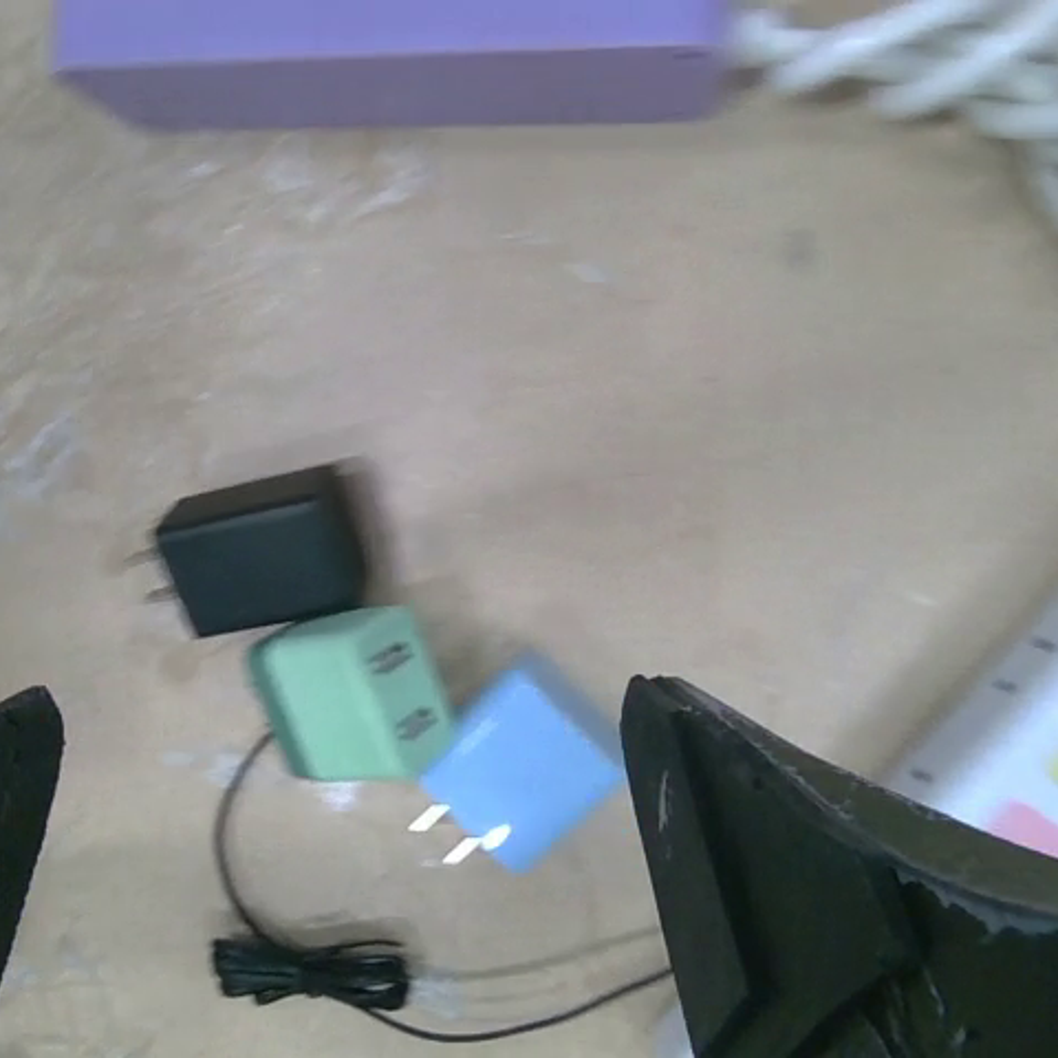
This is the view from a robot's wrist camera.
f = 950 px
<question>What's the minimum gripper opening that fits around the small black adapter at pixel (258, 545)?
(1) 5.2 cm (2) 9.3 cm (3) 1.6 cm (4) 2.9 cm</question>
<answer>1</answer>
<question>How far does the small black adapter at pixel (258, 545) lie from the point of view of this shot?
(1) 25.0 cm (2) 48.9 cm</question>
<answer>1</answer>
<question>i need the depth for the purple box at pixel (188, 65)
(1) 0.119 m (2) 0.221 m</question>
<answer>2</answer>
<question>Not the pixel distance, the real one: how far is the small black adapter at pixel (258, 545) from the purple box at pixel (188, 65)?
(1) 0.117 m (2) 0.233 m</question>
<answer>1</answer>
